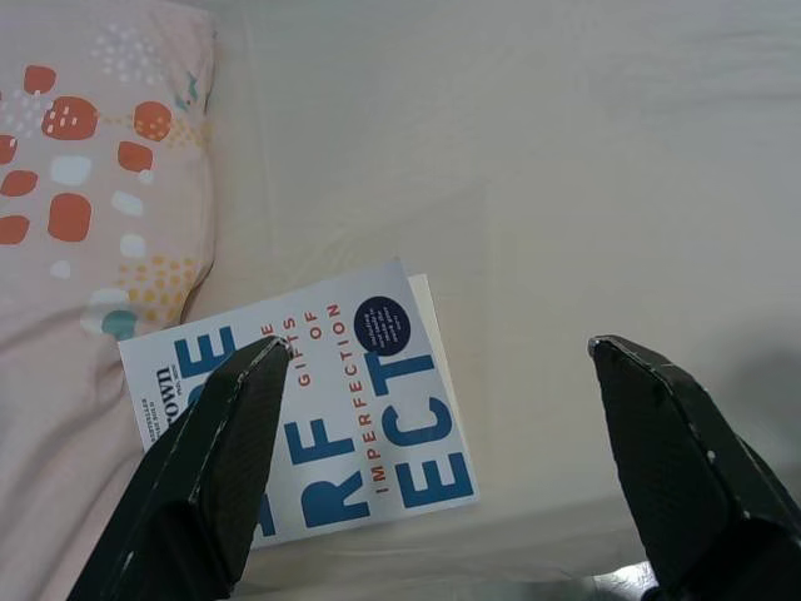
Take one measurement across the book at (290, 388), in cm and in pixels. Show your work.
Actual span: about 14.4 cm
Edge pixels: (269, 299), (326, 533)
Span in pixels = sqrt((326 - 269)^2 + (533 - 299)^2) = 241 px
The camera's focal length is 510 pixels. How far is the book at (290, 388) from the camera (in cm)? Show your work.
Distance from the camera = focal length * actual span / span in pixels = 510 * 14.4 / 241 = 30.5 cm
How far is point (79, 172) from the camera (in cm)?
35.1
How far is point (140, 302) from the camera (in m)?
0.333
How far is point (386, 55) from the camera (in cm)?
45.5
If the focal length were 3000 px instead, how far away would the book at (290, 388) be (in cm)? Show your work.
Distance from the camera = focal length * actual span / span in pixels = 3000 * 14.4 / 241 = 179.3 cm
